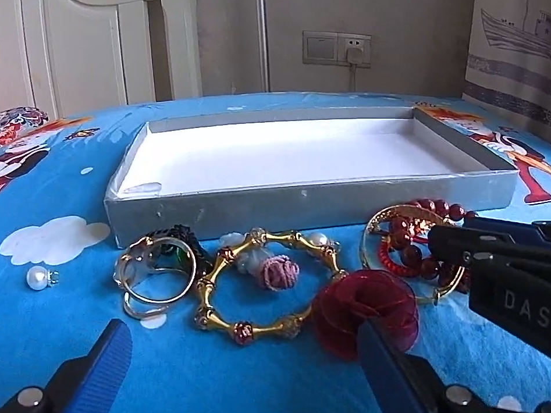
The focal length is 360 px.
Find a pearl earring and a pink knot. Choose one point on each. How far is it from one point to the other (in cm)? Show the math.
Pearl earring: pixel (37, 276), depth: about 17.9 cm
Pink knot: pixel (276, 273), depth: about 16.4 cm
Gap in the image plane: about 13.2 cm
Depth gap = 17.9 - 16.4 = 1.5 cm
Total distance = sqrt(gap in the image plane^2 + depth gap^2) = sqrt(13.2^2 + 1.5^2) = 13.3 cm
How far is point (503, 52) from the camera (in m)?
0.495
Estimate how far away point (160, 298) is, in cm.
17.5
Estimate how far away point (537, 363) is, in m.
0.118
